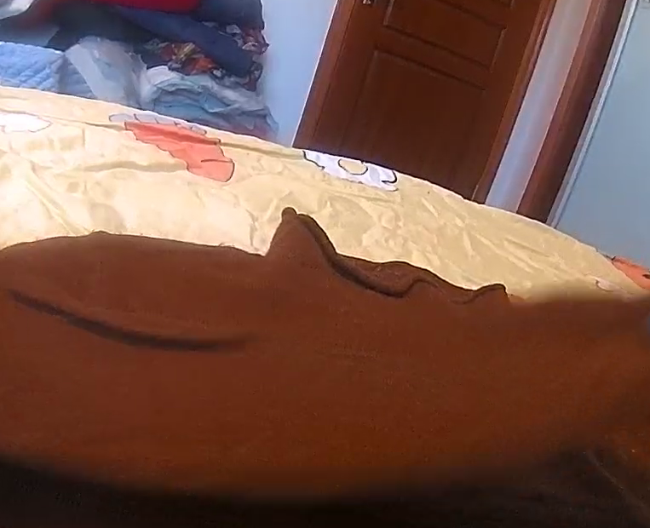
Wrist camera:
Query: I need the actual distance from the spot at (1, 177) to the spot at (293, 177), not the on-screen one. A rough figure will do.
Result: Approximately 274mm.
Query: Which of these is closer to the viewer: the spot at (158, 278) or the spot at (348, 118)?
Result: The spot at (158, 278).
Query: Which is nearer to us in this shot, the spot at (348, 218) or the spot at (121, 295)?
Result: The spot at (121, 295).
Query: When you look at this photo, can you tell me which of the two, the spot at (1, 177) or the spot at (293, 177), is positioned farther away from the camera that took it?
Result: The spot at (293, 177).
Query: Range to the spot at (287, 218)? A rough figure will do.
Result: Approximately 373mm.
